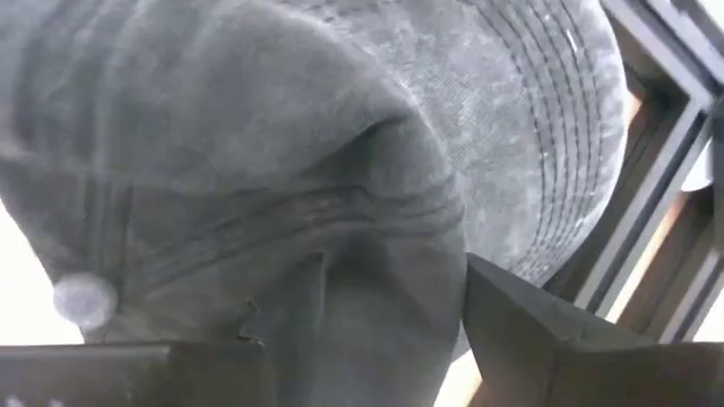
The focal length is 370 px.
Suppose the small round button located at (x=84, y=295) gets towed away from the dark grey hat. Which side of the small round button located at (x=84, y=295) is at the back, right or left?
right
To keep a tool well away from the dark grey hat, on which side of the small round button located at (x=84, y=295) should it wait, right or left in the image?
left
